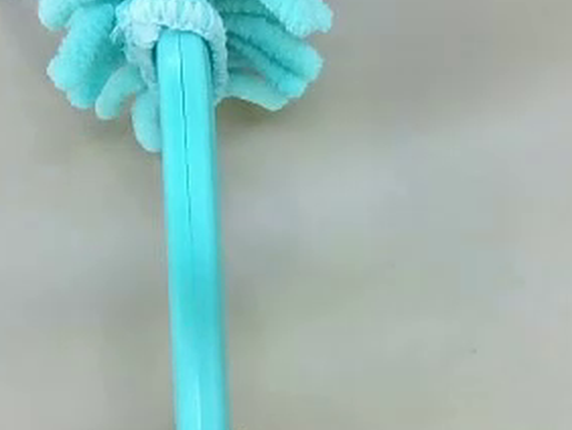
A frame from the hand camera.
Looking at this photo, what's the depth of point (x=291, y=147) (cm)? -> 22.6
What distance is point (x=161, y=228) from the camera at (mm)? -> 223
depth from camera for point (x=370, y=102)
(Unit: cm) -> 22.8
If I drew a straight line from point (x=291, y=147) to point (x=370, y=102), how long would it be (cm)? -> 2.9
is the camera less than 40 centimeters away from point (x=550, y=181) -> Yes.
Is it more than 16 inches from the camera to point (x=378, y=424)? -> No.
